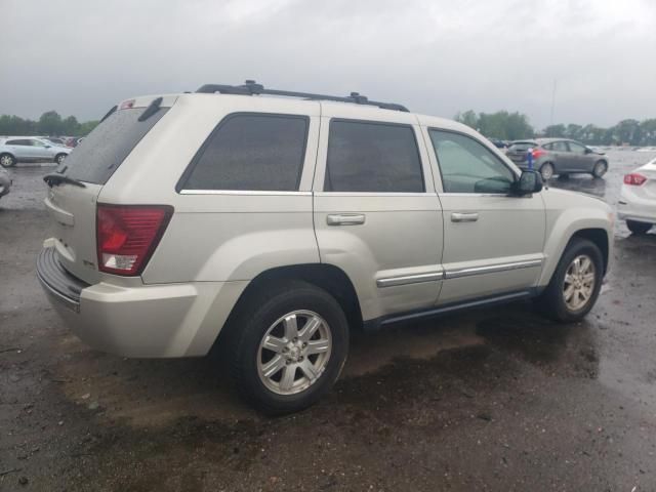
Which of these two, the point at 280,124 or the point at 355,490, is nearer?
the point at 355,490

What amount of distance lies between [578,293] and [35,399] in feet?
14.5

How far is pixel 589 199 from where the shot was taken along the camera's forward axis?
4465 mm

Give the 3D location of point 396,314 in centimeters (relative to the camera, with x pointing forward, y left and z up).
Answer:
(339, -47, -47)

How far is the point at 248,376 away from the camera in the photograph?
108 inches

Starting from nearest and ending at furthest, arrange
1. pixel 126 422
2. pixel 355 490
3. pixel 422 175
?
1. pixel 355 490
2. pixel 126 422
3. pixel 422 175

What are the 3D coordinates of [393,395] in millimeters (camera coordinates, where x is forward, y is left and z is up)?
(3197, -424, -972)

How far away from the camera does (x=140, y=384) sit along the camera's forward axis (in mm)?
3273

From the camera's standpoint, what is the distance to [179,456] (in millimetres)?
2559

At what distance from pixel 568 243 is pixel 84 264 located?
3.84 meters

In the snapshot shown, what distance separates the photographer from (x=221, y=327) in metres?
2.69

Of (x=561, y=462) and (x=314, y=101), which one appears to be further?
(x=314, y=101)

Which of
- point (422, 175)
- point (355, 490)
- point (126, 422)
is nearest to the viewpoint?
point (355, 490)

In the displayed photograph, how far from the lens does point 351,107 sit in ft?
10.6

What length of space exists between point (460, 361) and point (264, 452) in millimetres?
1753

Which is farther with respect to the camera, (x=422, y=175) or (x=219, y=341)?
(x=422, y=175)

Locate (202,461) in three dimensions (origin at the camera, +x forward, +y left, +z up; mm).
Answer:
(2520, 645, -1108)

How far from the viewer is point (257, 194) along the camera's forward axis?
2.72 metres

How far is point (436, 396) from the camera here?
126 inches

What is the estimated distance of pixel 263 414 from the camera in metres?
2.93

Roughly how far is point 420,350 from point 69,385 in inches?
99.8

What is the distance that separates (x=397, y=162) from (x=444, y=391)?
1.57m

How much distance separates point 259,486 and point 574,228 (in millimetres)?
3375
